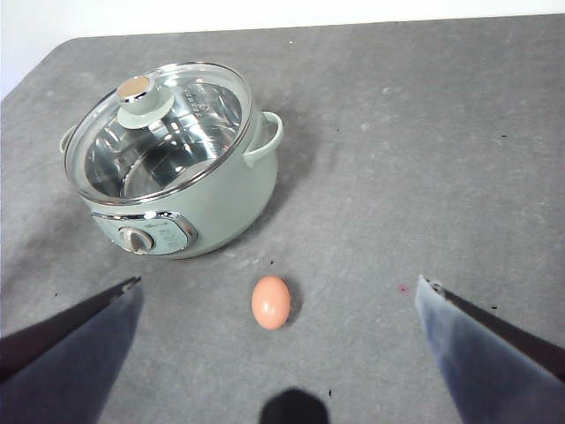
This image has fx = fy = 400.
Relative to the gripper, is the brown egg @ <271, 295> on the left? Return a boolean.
True
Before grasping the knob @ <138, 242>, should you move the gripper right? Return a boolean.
False
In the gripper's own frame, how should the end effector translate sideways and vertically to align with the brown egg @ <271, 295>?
1.9 cm to the left; 16.5 cm down
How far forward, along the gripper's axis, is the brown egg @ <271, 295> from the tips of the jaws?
24.7 cm
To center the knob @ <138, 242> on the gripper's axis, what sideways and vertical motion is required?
16.8 cm to the left; 12.1 cm down
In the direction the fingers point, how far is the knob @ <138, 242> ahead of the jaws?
28.7 cm
